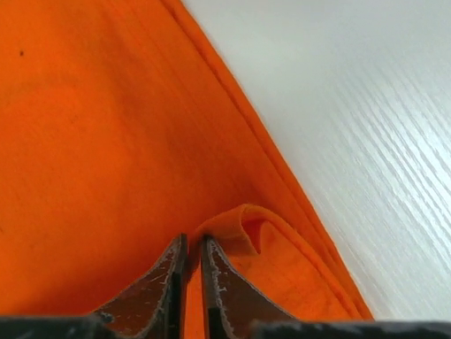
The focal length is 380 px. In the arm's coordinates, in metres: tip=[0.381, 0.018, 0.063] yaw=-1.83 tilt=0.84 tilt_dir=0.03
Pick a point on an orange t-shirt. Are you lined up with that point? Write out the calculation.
Orange t-shirt: at (49, 138)
Where the gripper would land if lowered vertically: (222, 227)
Offset right in the picture ≈ -0.099 m
Offset up in the picture ≈ 0.045 m
Picture right, in the arm's axes = (cos(yaw), sin(yaw)) = (cos(-1.83), sin(-1.83)) = (-0.256, -0.967)
Picture up, in the arm's axes = (-sin(yaw), cos(yaw)) = (0.967, -0.256)
Move = offset right × picture right + offset up × picture up = -0.099 × (-0.256, -0.967) + 0.045 × (0.967, -0.256) = (0.069, 0.084) m
Target = tip + move = (0.381, 0.018) + (0.069, 0.084) = (0.450, 0.102) m
Length of the move = √(0.069² + 0.084²) = 0.109 m
Lined up (within 0.02 m)? 0.109 ≥ 0.02, so no
